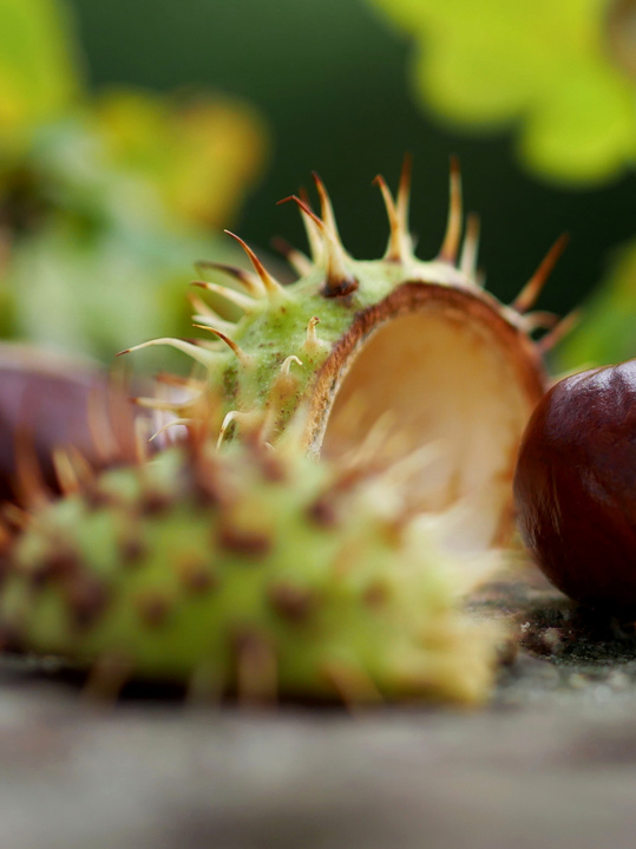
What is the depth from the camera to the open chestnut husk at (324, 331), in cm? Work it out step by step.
Edge pixels: (148, 344), (512, 515)
Physical size across the line of sight: about 4.1 cm
Size in pixels = sqrt((512 - 148)^2 + (515 - 344)^2) = 402 px
Focal length: about 4410 px
Distance from the camera = focal length * physical size / size in pixels = 4410 * 4.1 / 402 = 45.0 cm
